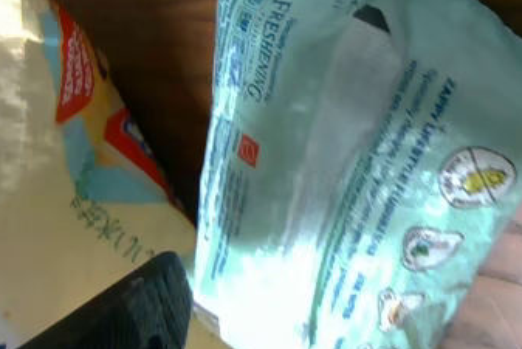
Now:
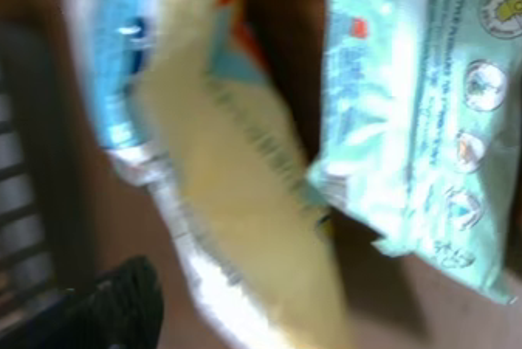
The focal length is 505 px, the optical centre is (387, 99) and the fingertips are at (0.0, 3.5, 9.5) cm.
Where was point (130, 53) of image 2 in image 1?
out of view
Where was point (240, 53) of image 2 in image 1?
[122, 165]
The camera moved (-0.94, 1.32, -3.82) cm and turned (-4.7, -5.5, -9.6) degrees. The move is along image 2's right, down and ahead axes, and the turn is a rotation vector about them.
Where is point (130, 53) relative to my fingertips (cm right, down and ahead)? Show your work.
Match in image 1: out of view, so can't triangulate
Estimated depth ~ 14.5 cm
Right of the camera = (x - centre x) * depth / focal length = (130 - 387) * 14.5 / 505 = -7.4 cm
Down from the camera = (y - centre y) * depth / focal length = (53 - 99) * 14.5 / 505 = -1.3 cm
From the fingertips = (right, down, depth) - fingertips = (-7.4, -1.3, 14.5) - (0.0, 3.5, 9.5) = (-7.4, -4.8, 5.0) cm
Is that point where the fingertips would close? no
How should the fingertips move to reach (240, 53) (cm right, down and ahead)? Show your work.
Match in image 1: (122, 165)
Lens distortion: small
Without the rotation = (122, 165) rotated by (4.7, 5.5, 9.6) degrees = (178, 82)
Parallax in x = 178 - 240 = -62 px
Pixels from centre = 178 - 387 = -209 px
Depth = (focal length * move right - pixels from centre * move ahead) / parallax = (505 * (-0.94) - (-209) * (-3.82)) / (-62) = (-474.7 - 798.38) / (-62) = -1273.08 / (-62) = 20.5 cm
Right of the camera = (x - centre x) * depth / focal length = (240 - 387) * 20.5 / 505 = -6.0 cm
Down from the camera = (y - centre y) * depth / focal length = (53 - 99) * 20.5 / 505 = -1.9 cm
From the fingertips = (right, down, depth) - fingertips = (-6.0, -1.9, 20.5) - (0.0, 3.5, 9.5) = (-6.0, -5.4, 11.0) cm
Is that point where the fingertips would close? no
